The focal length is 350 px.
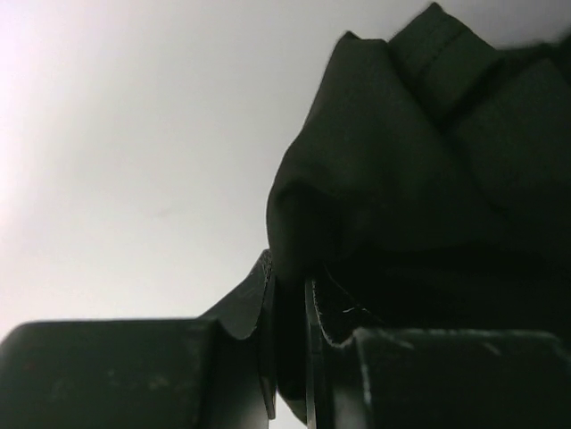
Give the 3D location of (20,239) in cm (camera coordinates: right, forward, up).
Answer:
(-16.3, 20.9, -1.5)

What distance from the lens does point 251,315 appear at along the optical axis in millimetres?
82

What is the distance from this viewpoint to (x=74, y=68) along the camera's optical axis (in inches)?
6.13

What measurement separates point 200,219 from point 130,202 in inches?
1.59

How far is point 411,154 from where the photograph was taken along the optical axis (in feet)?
0.466

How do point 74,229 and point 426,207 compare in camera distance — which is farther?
point 74,229

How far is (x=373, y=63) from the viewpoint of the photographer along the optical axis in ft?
0.474

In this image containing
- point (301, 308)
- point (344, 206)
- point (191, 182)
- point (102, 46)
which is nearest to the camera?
point (301, 308)

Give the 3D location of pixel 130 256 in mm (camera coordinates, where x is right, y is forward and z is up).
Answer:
(-103, 224, -26)

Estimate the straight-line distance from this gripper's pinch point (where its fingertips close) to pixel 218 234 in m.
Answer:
0.084

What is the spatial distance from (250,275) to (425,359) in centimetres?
8.7

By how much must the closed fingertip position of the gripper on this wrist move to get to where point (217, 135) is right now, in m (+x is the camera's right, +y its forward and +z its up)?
(-0.039, 0.031, 0.060)

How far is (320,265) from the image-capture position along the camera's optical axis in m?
0.123

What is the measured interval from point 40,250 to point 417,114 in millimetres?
229

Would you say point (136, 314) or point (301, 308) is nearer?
point (301, 308)

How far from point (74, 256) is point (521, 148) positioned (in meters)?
0.256

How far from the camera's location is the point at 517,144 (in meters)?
0.154

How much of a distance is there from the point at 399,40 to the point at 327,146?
67 millimetres

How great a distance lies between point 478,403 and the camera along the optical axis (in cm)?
2.9

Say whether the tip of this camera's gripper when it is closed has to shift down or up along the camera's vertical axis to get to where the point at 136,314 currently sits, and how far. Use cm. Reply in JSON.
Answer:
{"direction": "down", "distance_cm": 5.5}

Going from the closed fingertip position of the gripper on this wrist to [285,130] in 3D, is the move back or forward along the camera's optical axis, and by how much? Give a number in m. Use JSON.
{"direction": "forward", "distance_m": 0.033}

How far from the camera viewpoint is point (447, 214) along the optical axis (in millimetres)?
148

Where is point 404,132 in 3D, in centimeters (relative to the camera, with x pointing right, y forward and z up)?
(4.7, 14.3, 3.4)

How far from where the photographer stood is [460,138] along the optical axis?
0.158 m

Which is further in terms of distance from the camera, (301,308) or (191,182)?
(191,182)

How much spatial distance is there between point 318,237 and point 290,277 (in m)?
0.019

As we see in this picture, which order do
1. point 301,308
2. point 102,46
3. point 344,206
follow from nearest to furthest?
1. point 301,308
2. point 344,206
3. point 102,46
